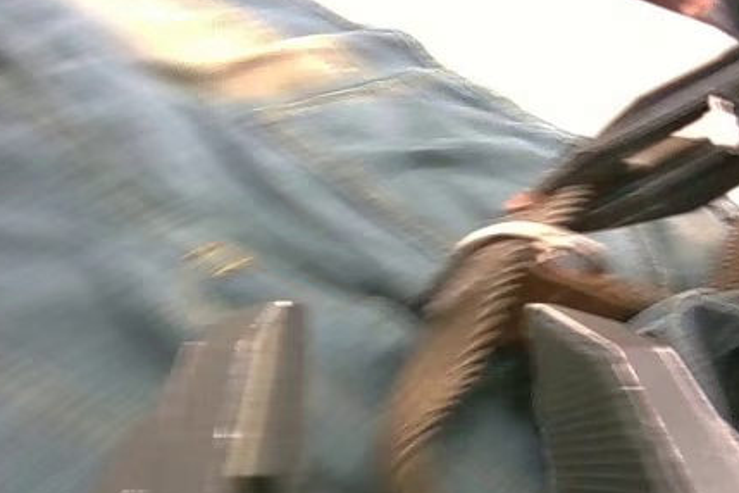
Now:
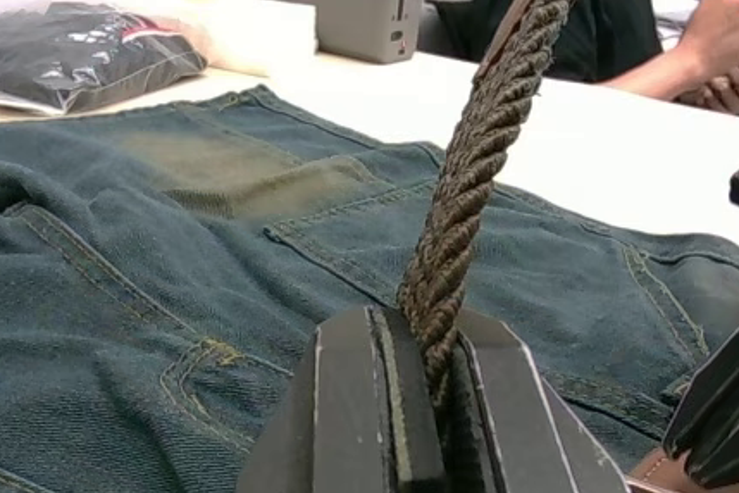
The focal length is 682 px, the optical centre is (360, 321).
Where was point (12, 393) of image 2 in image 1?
[13, 289]
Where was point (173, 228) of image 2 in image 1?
[152, 110]
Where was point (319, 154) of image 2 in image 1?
[291, 30]
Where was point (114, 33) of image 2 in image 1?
out of view
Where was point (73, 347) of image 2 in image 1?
[67, 241]
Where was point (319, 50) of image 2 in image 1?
out of view
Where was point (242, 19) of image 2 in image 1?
out of view
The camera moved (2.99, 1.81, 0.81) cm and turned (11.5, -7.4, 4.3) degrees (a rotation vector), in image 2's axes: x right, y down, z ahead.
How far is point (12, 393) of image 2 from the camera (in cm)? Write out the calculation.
Same point in image 1: (13, 289)
Lens distortion: small
Without the rotation = (13, 289) rotated by (-11.5, 7.4, -4.3) degrees = (117, 447)
Shift in x = 117 − 12 = 105 px
Pixels from centre = 117 − 360 = -243 px
Depth = (focal length × move right − pixels from centre × move ahead) / shift = (682 × 2.99 − (-243) × 0.81) / 105 = (2039.18 − (-196.83)) / 105 = 2236.01 / 105 = 21.3 cm
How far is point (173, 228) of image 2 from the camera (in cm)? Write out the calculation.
Same point in image 1: (152, 110)
Lens distortion: small
Without the rotation = (152, 110) rotated by (-11.5, 7.4, -4.3) degrees = (242, 269)
Shift in x = 242 − 173 = 69 px
Pixels from centre = 242 − 360 = -118 px
Depth = (focal length × move right − pixels from centre × move ahead) / shift = (682 × 2.99 − (-118) × 0.81) / 69 = (2039.18 − (-95.58)) / 69 = 2134.76 / 69 = 30.9 cm
